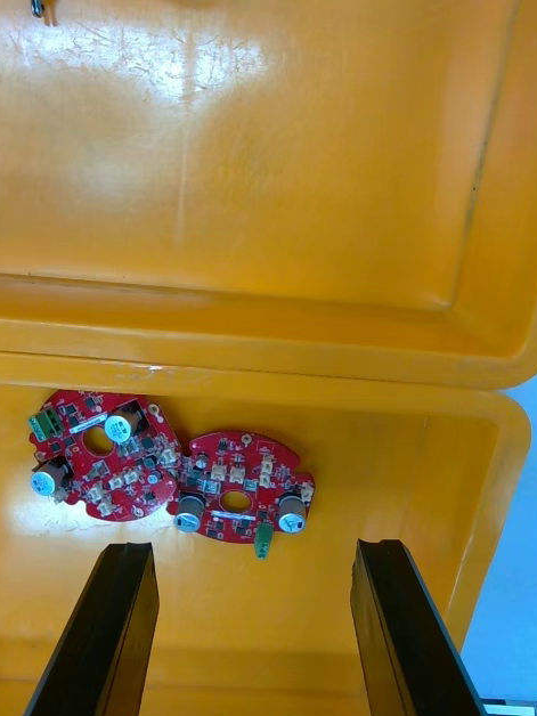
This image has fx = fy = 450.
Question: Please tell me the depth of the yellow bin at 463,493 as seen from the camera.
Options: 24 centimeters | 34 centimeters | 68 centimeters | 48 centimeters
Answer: 24 centimeters

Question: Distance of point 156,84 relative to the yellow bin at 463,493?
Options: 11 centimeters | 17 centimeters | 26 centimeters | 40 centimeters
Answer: 26 centimeters

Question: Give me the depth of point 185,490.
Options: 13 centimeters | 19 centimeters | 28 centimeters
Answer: 28 centimeters

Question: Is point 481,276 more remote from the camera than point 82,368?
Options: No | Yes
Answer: Yes

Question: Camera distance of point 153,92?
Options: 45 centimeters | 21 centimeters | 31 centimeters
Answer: 21 centimeters

